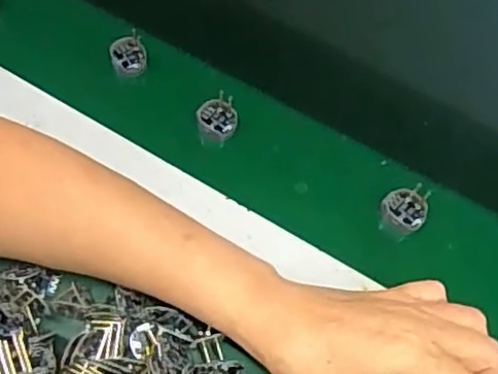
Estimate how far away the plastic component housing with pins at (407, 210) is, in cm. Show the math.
Opposite edges: (404, 187), (404, 236)
True size ~ 3.3 cm
Apparent size = 236 - 187 = 49 px
Focal length ~ 640 px
Depth = focal length * true size / apparent size = 640 * 3.3 / 49 = 43.1 cm
